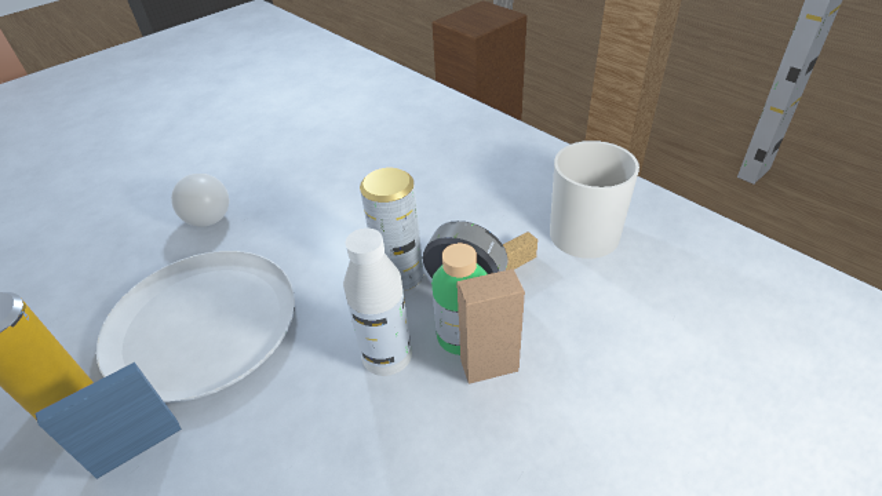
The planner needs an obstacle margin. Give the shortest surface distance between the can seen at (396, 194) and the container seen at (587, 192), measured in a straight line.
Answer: 15.4 cm
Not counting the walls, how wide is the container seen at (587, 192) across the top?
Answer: 8.1 cm
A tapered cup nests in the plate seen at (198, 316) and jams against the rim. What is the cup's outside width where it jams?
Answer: 19.7 cm
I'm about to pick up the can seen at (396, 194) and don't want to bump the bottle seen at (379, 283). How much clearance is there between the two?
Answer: 5.5 cm
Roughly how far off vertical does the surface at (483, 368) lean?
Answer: 0°
